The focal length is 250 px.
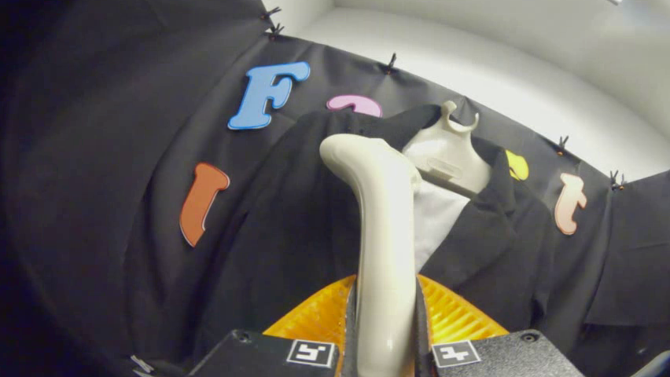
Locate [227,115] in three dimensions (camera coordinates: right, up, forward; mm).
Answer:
(-383, 275, 784)

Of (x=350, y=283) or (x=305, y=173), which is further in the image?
(x=305, y=173)

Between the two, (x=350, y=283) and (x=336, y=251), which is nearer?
(x=350, y=283)

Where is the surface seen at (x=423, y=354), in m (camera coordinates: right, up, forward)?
(0.025, -0.066, 0.063)

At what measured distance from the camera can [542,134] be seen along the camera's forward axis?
829mm

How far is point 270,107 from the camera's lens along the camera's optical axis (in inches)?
31.81

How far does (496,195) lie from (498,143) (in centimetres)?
72.6

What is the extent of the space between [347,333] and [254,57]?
105.1 centimetres

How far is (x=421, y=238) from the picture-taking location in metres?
0.22

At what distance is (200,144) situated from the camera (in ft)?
2.41

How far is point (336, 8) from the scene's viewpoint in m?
1.61

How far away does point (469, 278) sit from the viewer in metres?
0.20

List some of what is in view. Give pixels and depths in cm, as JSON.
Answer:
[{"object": "white smooth cloth shirt", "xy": [434, 221], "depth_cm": 23.1}, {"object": "dark jacket", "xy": [502, 240], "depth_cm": 21.1}, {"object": "cream steamer handle", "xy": [384, 257], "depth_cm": 11.7}]

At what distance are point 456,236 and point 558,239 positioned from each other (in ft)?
2.66

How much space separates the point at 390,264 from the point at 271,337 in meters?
0.07

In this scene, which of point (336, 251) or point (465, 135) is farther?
point (465, 135)

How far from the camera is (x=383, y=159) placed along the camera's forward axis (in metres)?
0.15

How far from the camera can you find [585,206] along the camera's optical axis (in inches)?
25.35
